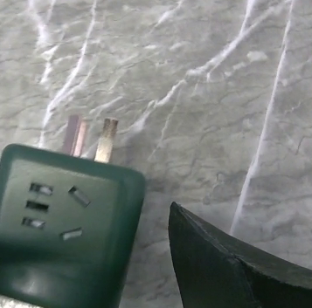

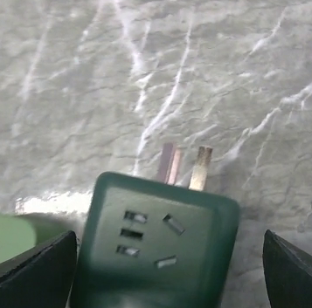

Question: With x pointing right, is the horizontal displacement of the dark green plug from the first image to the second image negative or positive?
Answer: Positive.

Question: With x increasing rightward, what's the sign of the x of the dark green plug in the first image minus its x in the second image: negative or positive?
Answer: Negative.

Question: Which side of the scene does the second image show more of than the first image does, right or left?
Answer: Left.

